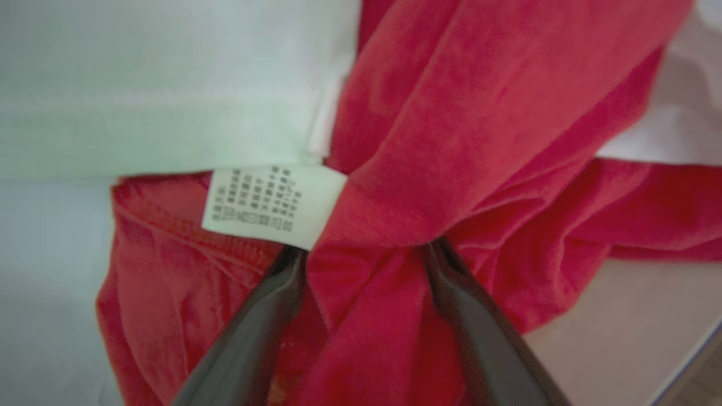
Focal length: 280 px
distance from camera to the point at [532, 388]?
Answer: 5.3 centimetres
